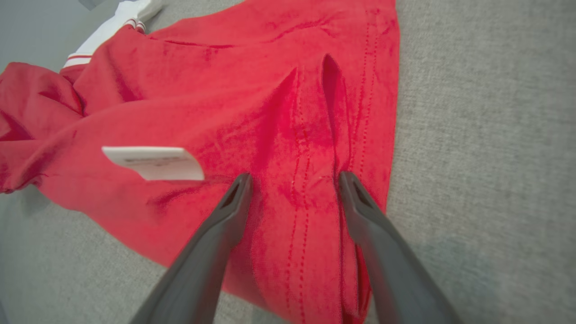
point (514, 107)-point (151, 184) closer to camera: point (514, 107)
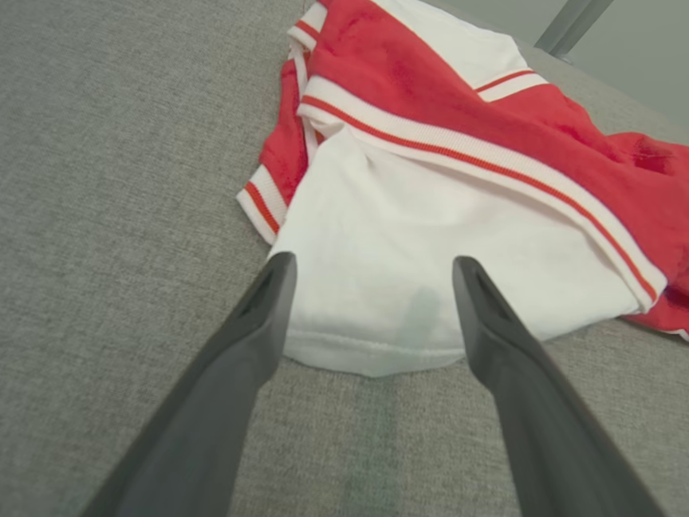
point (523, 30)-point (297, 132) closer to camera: point (297, 132)
